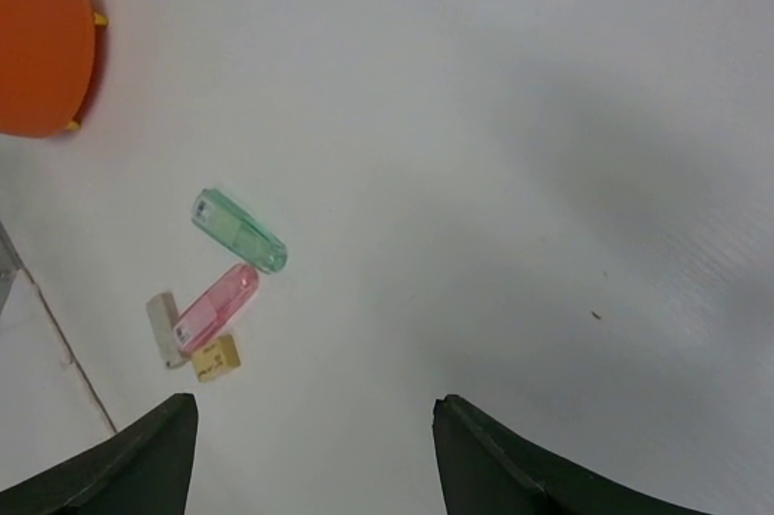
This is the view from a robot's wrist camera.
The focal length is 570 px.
Compared to 4.4 centimetres, is the green marker @ (218, 215) wider? -> no
Please report the distance between the lens and the yellow eraser. [centimetres] -> 38.4 centimetres
Give an estimate of the distance between the green marker @ (218, 215) and the yellow eraser @ (215, 360). [centimetres] -> 9.6 centimetres
Tell me how far into the scene the pink marker @ (212, 311) sits, measured from the camera. [centimetres] -> 38.4 centimetres
